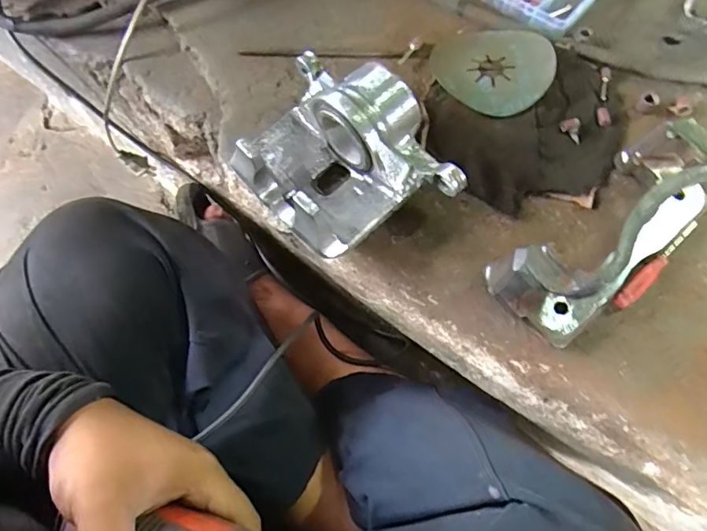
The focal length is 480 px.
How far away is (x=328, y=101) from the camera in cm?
34.2

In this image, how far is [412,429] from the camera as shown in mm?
375

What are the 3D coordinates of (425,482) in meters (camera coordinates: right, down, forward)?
(0.051, 0.153, 0.337)

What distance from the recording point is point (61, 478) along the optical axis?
0.24 meters

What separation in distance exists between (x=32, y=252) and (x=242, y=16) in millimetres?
304

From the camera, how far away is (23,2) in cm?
52.8

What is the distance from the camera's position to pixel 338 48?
46.4cm

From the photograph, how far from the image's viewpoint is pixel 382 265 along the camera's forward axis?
38.2cm

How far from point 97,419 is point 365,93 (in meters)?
0.27

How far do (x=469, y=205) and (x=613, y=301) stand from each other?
0.13 m

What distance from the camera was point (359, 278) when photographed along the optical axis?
403 mm

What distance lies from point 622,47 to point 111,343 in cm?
51.9

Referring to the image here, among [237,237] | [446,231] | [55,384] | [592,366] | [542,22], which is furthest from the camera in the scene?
[237,237]

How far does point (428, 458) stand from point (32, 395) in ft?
0.84

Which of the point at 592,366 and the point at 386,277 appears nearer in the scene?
the point at 592,366

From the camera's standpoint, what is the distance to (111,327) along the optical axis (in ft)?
1.16

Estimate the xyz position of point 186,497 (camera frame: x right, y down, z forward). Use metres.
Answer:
(-0.089, 0.123, 0.255)

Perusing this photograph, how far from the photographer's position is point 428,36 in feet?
1.52

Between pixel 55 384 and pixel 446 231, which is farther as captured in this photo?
pixel 446 231

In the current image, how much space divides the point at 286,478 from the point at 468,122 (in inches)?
13.63

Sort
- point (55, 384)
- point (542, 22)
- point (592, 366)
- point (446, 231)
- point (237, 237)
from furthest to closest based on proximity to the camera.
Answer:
1. point (237, 237)
2. point (542, 22)
3. point (446, 231)
4. point (592, 366)
5. point (55, 384)

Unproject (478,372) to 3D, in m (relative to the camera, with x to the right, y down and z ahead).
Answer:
(0.102, 0.087, 0.390)

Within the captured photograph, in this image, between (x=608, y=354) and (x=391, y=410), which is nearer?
(x=608, y=354)
